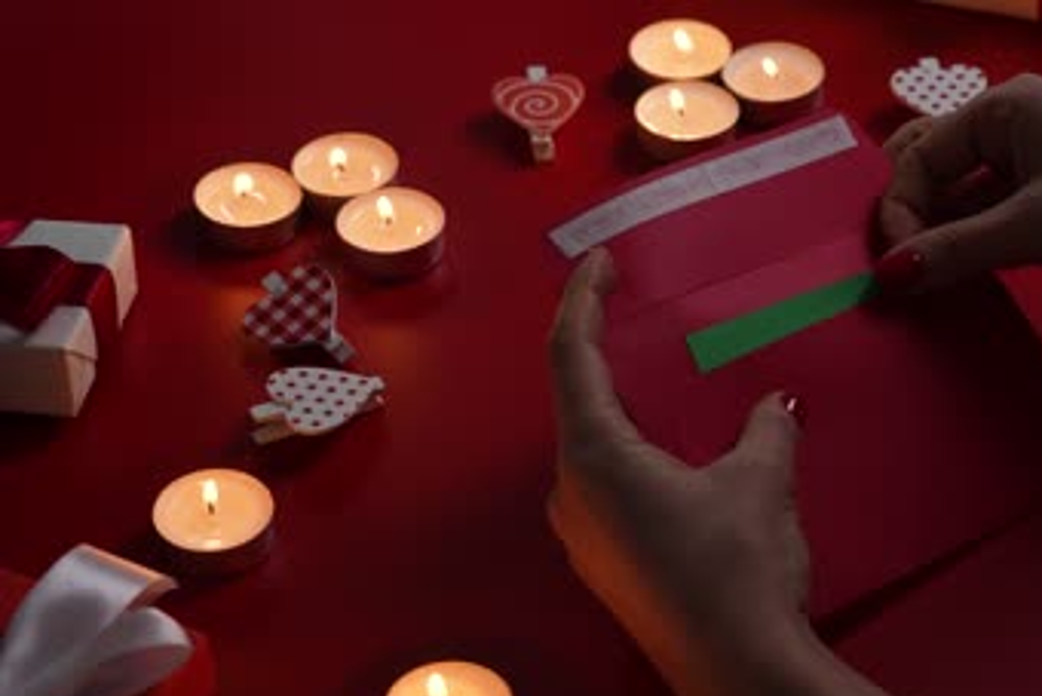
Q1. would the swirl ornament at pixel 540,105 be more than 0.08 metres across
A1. No.

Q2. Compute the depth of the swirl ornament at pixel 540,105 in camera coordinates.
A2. 1.078 metres.

